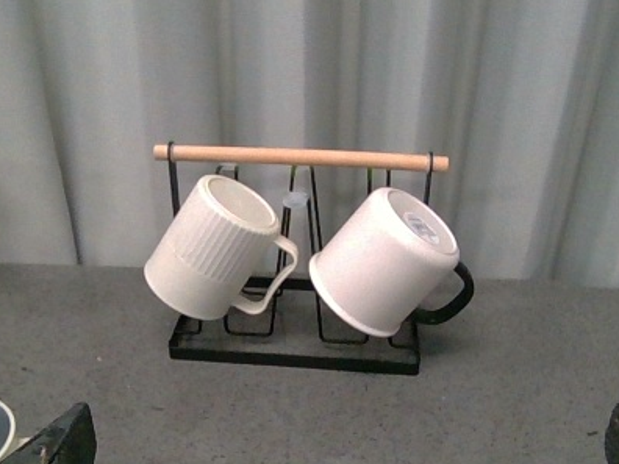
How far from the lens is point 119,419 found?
1.599 feet

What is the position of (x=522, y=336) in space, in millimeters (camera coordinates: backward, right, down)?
(-606, 207, 103)

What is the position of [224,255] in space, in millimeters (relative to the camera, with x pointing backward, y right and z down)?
(-489, -67, 19)

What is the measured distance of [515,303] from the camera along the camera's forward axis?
661 mm

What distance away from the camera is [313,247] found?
1.810 feet

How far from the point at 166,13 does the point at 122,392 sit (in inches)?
13.68

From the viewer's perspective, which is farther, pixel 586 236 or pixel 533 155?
pixel 586 236

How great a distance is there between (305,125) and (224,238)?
195 millimetres

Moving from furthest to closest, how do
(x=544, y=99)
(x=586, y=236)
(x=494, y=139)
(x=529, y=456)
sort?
(x=586, y=236)
(x=494, y=139)
(x=544, y=99)
(x=529, y=456)

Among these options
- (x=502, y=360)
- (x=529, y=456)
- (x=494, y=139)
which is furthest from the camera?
(x=494, y=139)

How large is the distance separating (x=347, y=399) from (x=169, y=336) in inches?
7.41

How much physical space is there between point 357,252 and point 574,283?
1.227 feet

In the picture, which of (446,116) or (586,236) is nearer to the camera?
(446,116)

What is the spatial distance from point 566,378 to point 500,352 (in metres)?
0.061

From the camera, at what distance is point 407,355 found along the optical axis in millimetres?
562

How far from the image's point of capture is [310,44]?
600 mm

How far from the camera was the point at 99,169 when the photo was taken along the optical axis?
2.203ft

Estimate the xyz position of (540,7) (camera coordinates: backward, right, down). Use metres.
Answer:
(-0.595, 0.212, -0.206)

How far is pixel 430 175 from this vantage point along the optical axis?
526mm

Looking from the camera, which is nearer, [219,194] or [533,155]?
[219,194]

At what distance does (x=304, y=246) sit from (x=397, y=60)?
0.208m

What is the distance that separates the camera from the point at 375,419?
0.494 meters

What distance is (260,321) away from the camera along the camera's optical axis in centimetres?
60.7
